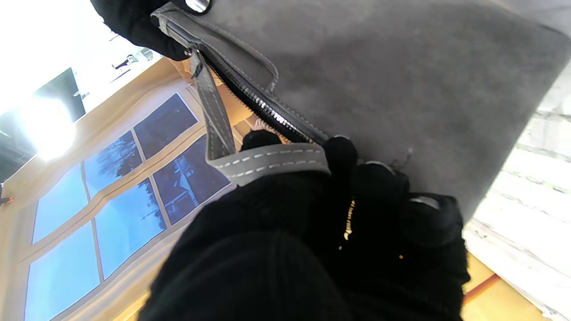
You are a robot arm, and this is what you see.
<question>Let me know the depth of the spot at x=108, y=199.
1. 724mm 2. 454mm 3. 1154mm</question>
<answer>1</answer>
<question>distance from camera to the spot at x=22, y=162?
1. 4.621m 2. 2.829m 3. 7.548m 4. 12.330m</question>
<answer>2</answer>
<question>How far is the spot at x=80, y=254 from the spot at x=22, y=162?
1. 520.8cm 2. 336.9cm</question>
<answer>2</answer>
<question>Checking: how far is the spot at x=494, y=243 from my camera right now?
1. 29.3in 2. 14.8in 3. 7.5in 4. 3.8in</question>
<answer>2</answer>
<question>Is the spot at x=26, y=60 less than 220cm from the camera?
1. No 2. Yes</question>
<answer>2</answer>
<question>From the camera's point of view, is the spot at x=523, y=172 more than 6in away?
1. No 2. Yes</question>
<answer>2</answer>
